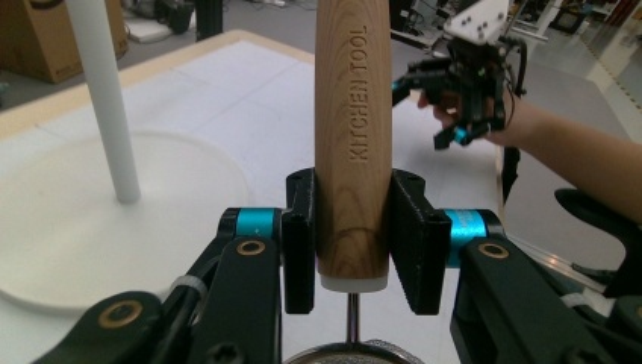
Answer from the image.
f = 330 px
### Seen from the camera, which is farther off, pixel (146, 241) or pixel (453, 149)? Tell me briefly.
Probably pixel (453, 149).

### What's the distance from my viewpoint to pixel (61, 331)? Round it. Tell me briefly.
Around 21 cm.

### Please determine how far apart pixel (601, 52) and pixel (68, 70) are. Round it. Tell me briefly.
Just about 533 cm.

### Looking at this photo, what's the depth of pixel (462, 191)? Round it. Tell me briefly.
The camera is 42 cm from pixel (462, 191).

### Tell me how far into the scene pixel (380, 225) sits, measured from the camera. Round it. Tell me briefly.
Looks like 10 cm.

### Distance from camera to pixel (601, 52) minus distance to pixel (68, 70): what is it? Round it. Tell me briefly.
My estimate is 242 cm.

